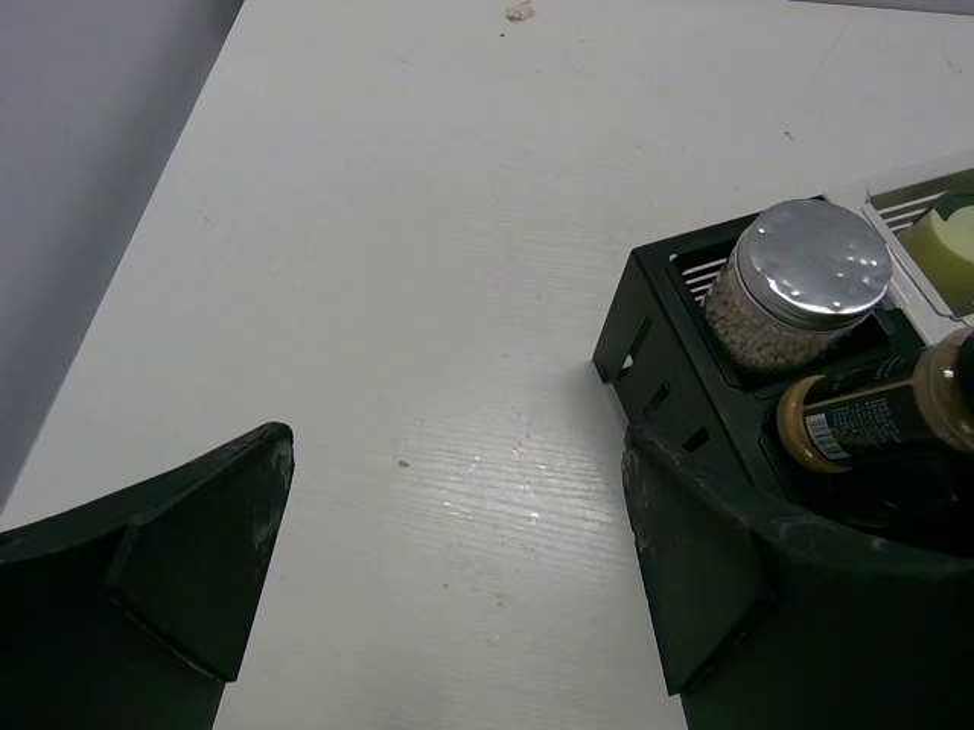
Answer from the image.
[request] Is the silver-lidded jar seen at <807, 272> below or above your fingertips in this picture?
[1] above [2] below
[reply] 1
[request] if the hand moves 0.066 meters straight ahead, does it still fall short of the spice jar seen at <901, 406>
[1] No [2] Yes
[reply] 1
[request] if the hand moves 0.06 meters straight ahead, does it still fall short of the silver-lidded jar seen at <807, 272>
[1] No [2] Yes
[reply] 2
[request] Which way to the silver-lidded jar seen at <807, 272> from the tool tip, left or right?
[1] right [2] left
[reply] 1
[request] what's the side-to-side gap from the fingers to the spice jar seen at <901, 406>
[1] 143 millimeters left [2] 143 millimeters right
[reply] 2
